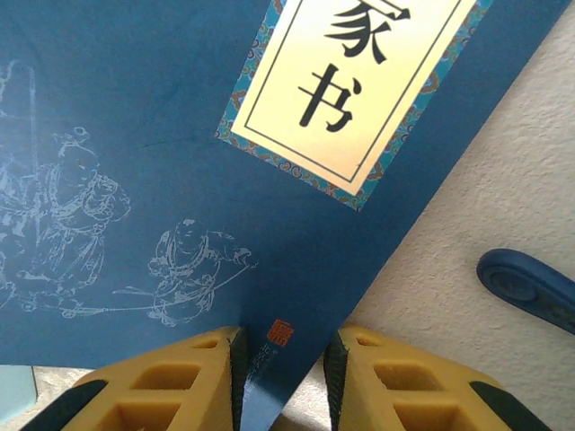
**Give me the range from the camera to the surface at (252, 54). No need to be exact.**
7 cm

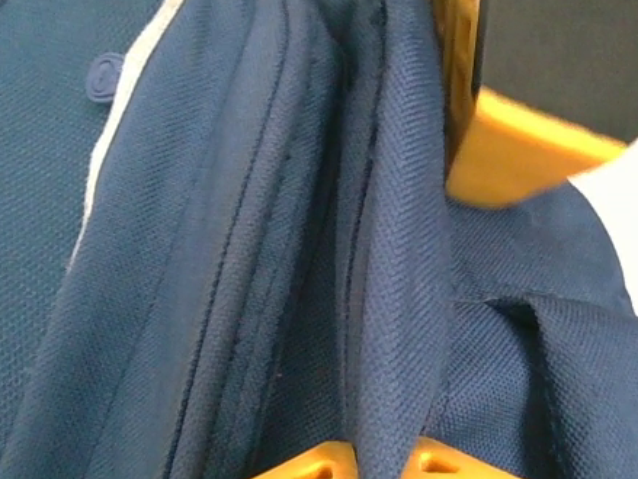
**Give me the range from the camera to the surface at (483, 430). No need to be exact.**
11 cm

